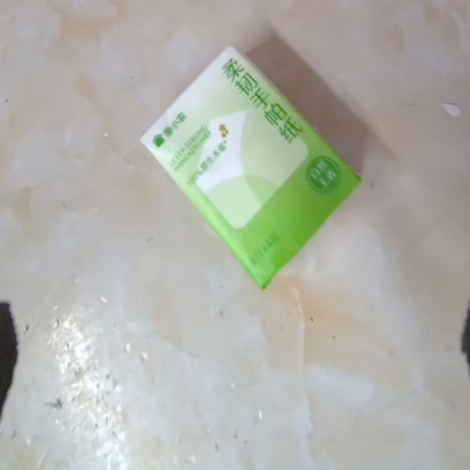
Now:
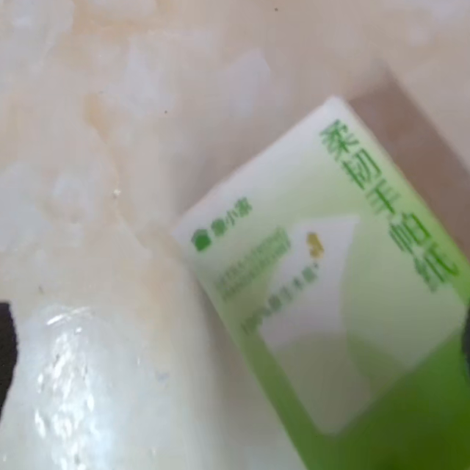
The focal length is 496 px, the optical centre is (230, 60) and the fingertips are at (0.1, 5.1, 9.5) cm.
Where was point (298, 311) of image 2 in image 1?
[217, 168]
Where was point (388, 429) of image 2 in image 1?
[270, 218]
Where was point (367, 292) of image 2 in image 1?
[254, 150]
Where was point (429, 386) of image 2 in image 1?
[290, 191]
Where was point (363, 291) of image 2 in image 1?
[252, 150]
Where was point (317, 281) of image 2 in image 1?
[226, 150]
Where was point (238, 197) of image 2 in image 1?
[177, 112]
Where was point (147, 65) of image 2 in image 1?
[115, 49]
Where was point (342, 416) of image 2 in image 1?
[246, 217]
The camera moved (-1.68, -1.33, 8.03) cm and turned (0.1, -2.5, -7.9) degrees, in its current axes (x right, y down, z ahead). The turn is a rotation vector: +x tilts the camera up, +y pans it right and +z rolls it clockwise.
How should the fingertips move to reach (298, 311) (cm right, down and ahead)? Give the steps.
Same point in image 1: (217, 168)
Lens distortion: small
Without the rotation = (217, 168) rotated by (-0.1, 2.5, 7.9) degrees = (224, 167)
Disparity in y = 167 - 311 = -144 px
Pixels from centre = 167 - 60 = 107 px
Depth = (focal length * move down - pixels from centre * move ahead) / disparity = (496 * (-1.33) - 107 * 8.03) / (-144) = (-659.68 - 859.21) / (-144) = -1518.89 / (-144) = 10.5 cm
Right of the camera ≈ 1.5 cm
Down from the camera ≈ 5.0 cm
Offset = (right, down, depth) - fingertips = (1.5, 5.0, 10.5) - (0.1, 5.1, 9.5) = (1.4, -0.1, 1.0) cm
Is that point where the fingertips would close? maybe
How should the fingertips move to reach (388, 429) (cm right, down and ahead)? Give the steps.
Same point in image 1: (270, 218)
Lens distortion: small
Without the rotation = (270, 218) rotated by (-0.1, 2.5, 7.9) degrees = (270, 225)
Disparity in y = 225 - 429 = -204 px
Pixels from centre = 225 - 60 = 165 px
Depth = (focal length * move down - pixels from centre * move ahead) / disparity = (496 * (-1.33) - 165 * 8.03) / (-204) = (-659.68 - 1324.95) / (-204) = -1984.63 / (-204) = 9.7 cm
Right of the camera ≈ 3.1 cm
Down from the camera ≈ 6.8 cm
Offset = (right, down, depth) - fingertips = (3.1, 6.8, 9.7) - (0.1, 5.1, 9.5) = (3.0, 1.7, 0.2) cm
Is that point where the fingertips would close? maybe
